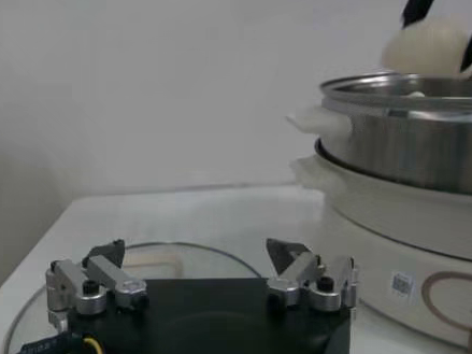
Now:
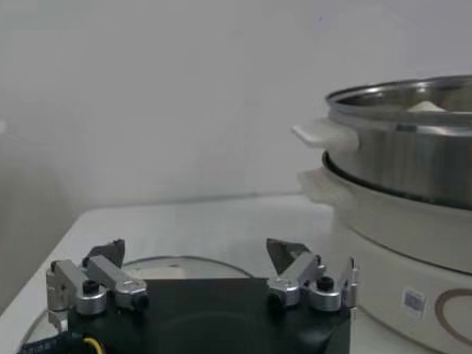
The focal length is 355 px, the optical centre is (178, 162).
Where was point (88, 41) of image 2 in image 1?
[82, 25]
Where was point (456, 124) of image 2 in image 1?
[447, 109]
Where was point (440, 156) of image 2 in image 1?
[431, 141]
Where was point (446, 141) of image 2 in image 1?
[437, 126]
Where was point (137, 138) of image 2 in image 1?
[129, 125]
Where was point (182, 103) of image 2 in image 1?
[175, 91]
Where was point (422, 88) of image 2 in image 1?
[413, 80]
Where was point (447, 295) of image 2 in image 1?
[434, 278]
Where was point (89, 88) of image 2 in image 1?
[82, 74]
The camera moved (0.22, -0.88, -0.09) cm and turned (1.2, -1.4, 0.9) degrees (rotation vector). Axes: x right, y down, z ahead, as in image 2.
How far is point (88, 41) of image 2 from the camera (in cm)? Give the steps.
In image 1: (82, 25)
Lens distortion: small
Without the rotation = (82, 25) rotated by (-1.2, 1.4, -0.9) degrees = (90, 36)
Parallax in y = 36 - 41 = -5 px, too small to triangulate
Estimated depth ≈ 65.2 cm
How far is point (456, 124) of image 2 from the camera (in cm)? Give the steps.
In image 1: (447, 109)
Lens distortion: small
Without the rotation = (447, 109) rotated by (-1.2, 1.4, -0.9) degrees = (459, 111)
Parallax in y = 111 - 124 = -13 px
Pixels from centre = 111 - 162 = -51 px
Depth = (focal length · move down - pixels from centre · move ahead) / parallax = (355 · (-0.88) - (-51) · (-0.09)) / (-13) = (-312.4 - 4.59) / (-13) = -316.99 / (-13) = 24.4 cm
